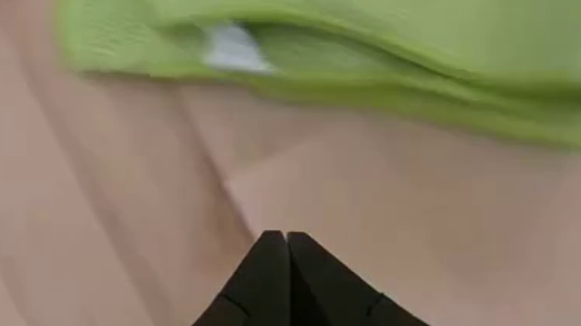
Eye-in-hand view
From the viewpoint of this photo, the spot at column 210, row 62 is 161 millimeters away.
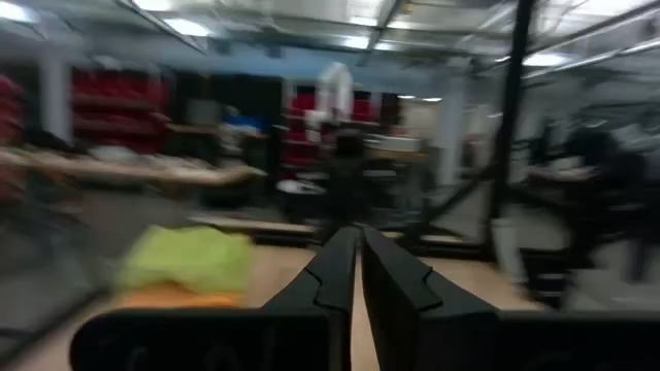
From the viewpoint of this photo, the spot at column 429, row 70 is 4441 millimeters away.
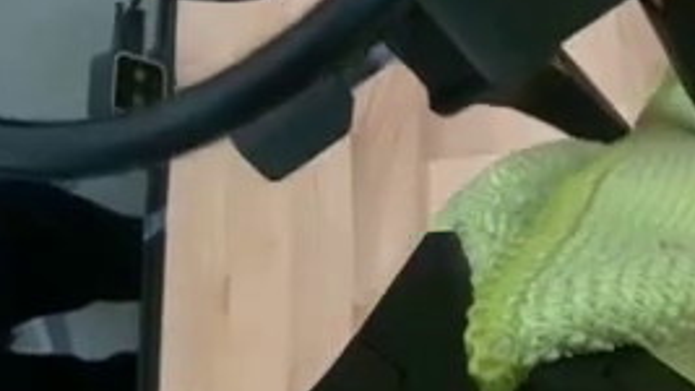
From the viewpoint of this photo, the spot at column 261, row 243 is 545 millimeters away.
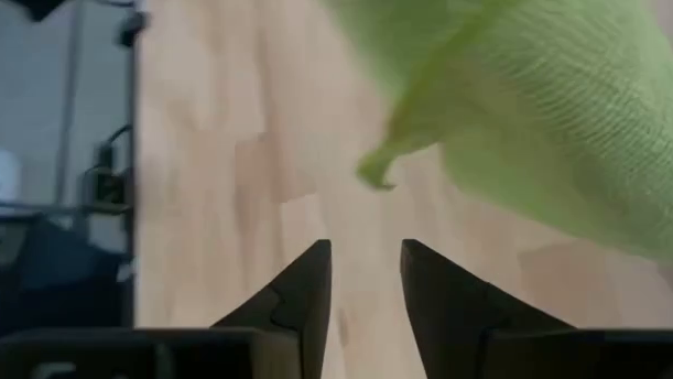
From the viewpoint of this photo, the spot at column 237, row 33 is 415 millimeters away.
